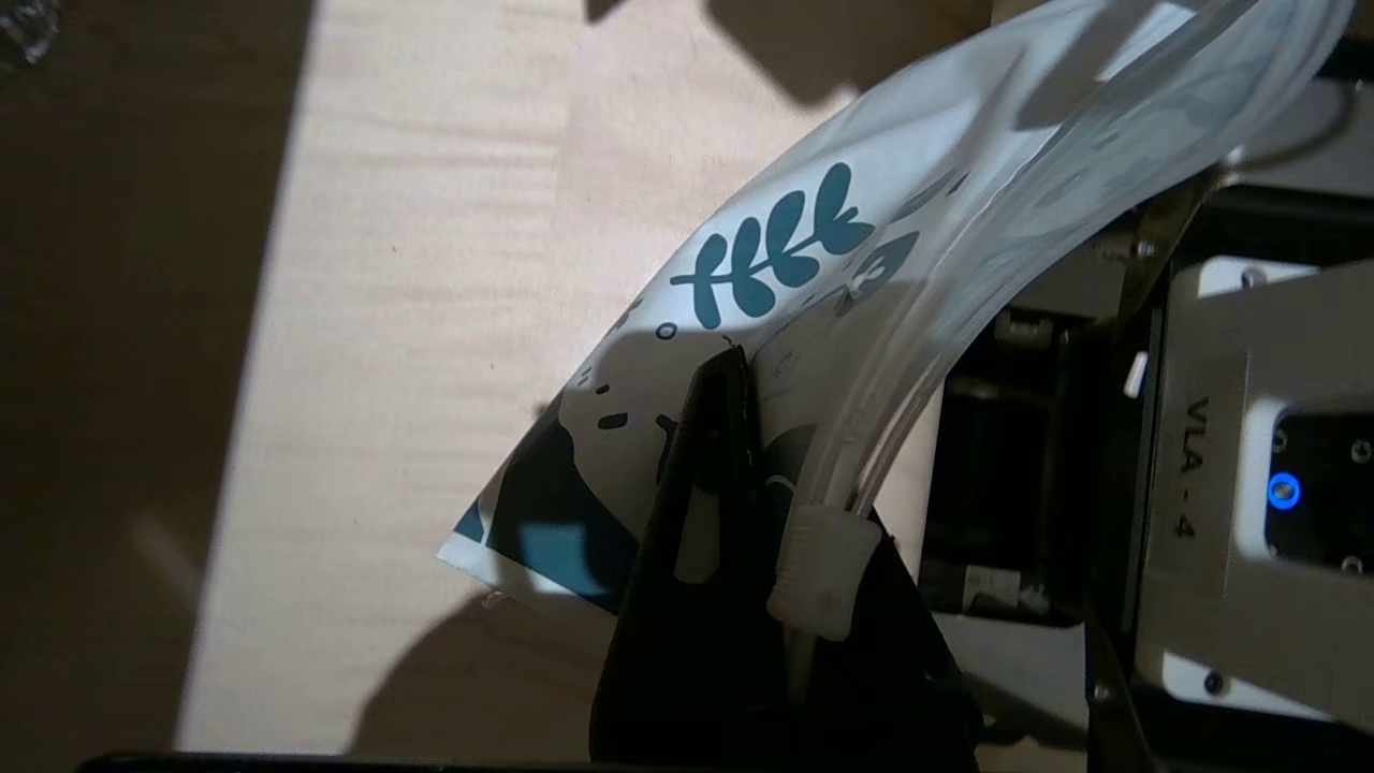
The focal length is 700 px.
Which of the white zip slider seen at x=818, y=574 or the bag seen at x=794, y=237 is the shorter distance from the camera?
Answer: the white zip slider
